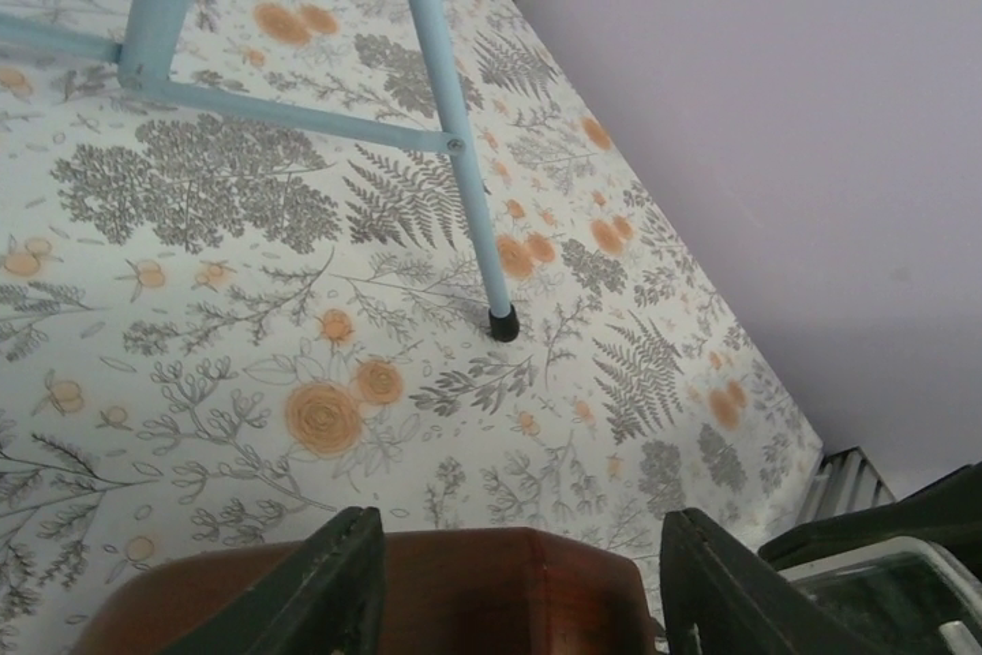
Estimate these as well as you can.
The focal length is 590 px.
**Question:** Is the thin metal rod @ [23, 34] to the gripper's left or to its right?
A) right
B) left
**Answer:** B

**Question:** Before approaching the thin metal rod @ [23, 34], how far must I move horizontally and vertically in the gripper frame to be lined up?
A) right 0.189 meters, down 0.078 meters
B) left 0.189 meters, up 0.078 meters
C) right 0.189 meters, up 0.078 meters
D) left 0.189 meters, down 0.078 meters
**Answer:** B

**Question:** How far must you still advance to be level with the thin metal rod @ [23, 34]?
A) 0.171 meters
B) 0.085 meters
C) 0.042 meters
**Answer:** A

